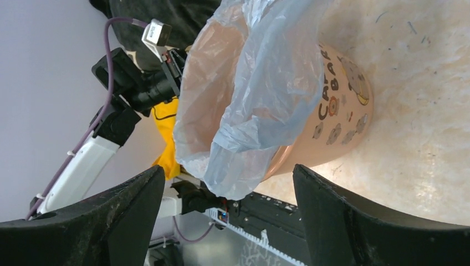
the trash bag at (x=251, y=87) along-axis offset from fingertips - 8.2 centimeters
